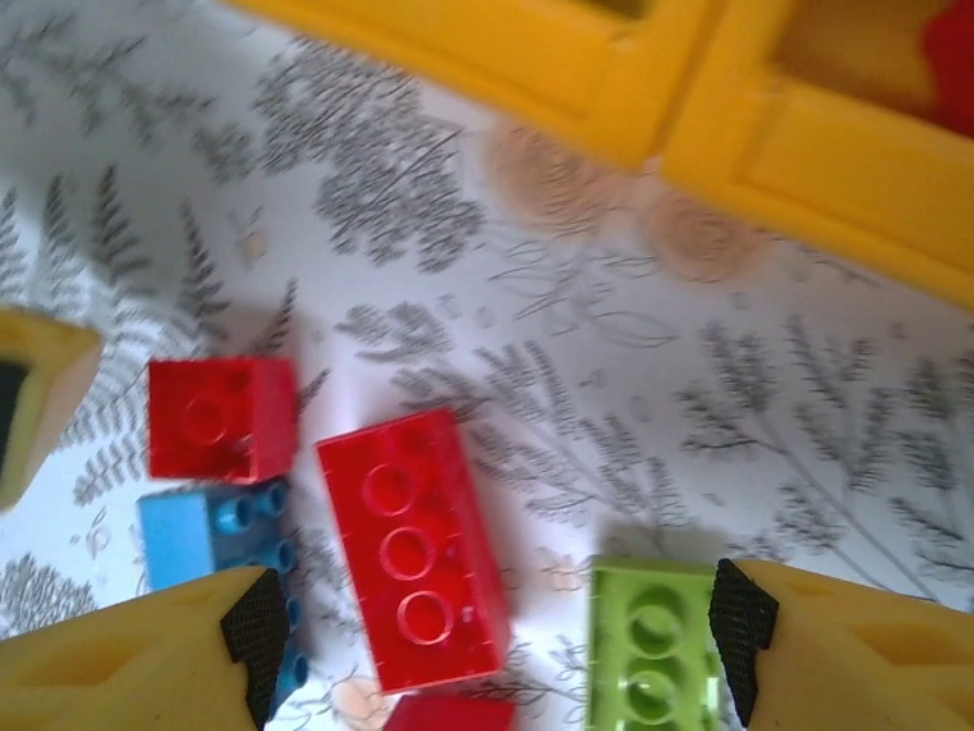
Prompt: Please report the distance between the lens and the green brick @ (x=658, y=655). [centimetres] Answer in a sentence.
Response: The estimated depth of the green brick @ (x=658, y=655) from the camera is 14.2 cm.

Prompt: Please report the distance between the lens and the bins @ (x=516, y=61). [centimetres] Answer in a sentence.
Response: The estimated depth of the bins @ (x=516, y=61) from the camera is 12.3 cm.

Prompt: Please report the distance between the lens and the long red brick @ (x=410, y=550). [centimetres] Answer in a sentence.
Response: The estimated depth of the long red brick @ (x=410, y=550) from the camera is 14.4 cm.

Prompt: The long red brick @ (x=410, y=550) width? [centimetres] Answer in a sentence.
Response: The estimated width of the long red brick @ (x=410, y=550) is 3.7 cm.

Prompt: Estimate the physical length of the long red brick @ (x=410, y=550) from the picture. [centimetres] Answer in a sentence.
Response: End to end, the long red brick @ (x=410, y=550) spans about 6.4 cm.

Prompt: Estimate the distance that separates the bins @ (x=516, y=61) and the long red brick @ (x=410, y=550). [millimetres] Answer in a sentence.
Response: Going straight from the bins @ (x=516, y=61) to the long red brick @ (x=410, y=550) covers 113 mm.

